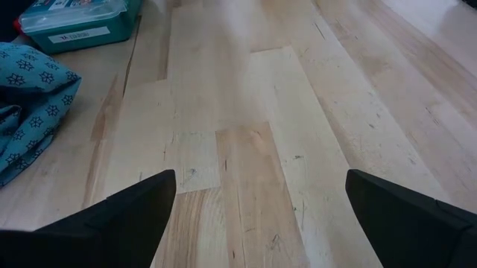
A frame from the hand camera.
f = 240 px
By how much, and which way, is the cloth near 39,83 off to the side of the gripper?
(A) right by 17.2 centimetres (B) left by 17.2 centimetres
B
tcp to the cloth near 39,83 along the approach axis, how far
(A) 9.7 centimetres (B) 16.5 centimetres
A
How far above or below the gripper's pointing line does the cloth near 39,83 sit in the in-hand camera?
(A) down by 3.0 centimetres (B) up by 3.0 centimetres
B
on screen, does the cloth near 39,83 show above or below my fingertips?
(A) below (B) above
B
